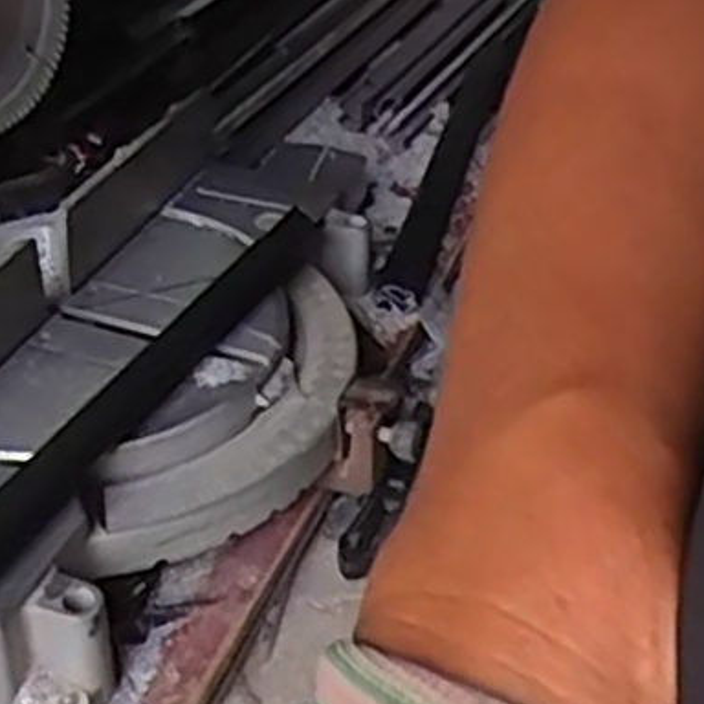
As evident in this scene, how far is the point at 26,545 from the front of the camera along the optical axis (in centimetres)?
58.6

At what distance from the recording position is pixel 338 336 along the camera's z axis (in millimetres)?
788

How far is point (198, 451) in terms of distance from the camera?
26.89 inches

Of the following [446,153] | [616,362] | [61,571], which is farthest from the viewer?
[446,153]

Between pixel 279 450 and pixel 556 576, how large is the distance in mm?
495

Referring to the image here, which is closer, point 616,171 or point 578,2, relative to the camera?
point 616,171

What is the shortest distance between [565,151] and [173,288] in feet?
1.761

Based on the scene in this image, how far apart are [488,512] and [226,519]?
1.501 ft

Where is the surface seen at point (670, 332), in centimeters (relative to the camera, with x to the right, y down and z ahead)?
(6.2, -0.4, 24.2)

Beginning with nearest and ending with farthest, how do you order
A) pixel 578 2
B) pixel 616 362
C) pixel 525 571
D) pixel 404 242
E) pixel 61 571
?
pixel 525 571
pixel 616 362
pixel 578 2
pixel 61 571
pixel 404 242

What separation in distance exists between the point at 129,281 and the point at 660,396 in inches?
23.84

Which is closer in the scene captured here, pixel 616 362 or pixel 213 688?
pixel 616 362

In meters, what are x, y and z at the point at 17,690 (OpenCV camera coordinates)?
(-0.162, 0.163, 0.578)

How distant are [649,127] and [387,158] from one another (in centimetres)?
89.4

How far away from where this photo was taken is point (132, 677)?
2.051 ft

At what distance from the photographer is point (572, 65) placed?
0.933 feet

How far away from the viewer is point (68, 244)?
0.768 meters

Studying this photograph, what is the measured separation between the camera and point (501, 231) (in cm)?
27.4

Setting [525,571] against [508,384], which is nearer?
[525,571]

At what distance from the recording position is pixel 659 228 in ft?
0.822

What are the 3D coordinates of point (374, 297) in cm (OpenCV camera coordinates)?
(1.7, -4.1, 90.9)

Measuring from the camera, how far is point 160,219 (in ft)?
2.835

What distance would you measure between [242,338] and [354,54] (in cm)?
66.7
